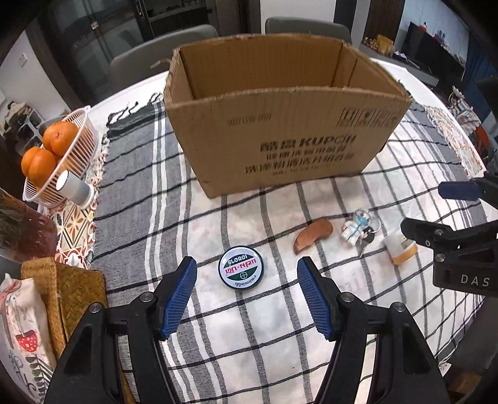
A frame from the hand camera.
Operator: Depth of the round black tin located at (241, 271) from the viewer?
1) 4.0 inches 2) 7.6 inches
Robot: 2
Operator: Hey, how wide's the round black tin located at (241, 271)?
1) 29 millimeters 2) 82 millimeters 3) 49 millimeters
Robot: 3
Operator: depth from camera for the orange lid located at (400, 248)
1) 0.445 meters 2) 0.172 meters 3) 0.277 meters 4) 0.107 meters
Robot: 2
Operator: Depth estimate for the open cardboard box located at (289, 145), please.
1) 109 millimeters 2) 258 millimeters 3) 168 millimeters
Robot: 3
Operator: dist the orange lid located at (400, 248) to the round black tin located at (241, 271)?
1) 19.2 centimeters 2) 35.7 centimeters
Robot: 1
